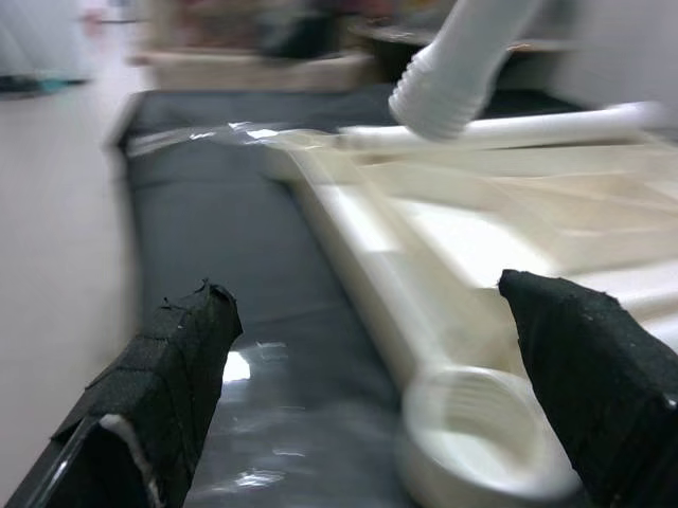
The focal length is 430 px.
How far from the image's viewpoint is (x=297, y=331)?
0.221 m

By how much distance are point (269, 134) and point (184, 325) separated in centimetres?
41.9

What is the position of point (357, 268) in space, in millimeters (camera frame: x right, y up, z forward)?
(8, -8, 250)

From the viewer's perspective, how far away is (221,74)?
0.934m

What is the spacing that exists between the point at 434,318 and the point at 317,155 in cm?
20.9

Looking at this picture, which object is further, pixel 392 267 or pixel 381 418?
pixel 392 267

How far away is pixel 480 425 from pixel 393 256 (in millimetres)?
113

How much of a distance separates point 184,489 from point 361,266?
0.596 feet

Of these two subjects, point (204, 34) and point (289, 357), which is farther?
point (204, 34)

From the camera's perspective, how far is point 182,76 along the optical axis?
917 mm

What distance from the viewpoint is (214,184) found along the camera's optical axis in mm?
362

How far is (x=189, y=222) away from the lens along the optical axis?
31.0 cm

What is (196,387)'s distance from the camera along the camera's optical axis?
77mm

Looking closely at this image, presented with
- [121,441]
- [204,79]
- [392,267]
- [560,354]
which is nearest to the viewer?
[121,441]

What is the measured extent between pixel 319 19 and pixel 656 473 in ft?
3.421

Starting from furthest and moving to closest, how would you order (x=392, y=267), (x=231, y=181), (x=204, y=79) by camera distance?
1. (x=204, y=79)
2. (x=231, y=181)
3. (x=392, y=267)

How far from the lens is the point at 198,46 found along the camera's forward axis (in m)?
0.944

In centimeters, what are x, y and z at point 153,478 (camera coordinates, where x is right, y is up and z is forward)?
(-2.9, -3.4, 6.5)

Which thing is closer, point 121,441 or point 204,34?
point 121,441

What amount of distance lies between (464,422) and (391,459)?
0.102 feet

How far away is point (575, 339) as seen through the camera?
0.250 ft

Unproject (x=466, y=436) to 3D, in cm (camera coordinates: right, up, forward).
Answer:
(4.5, -6.7, 15.8)

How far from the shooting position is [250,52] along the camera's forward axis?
948 millimetres
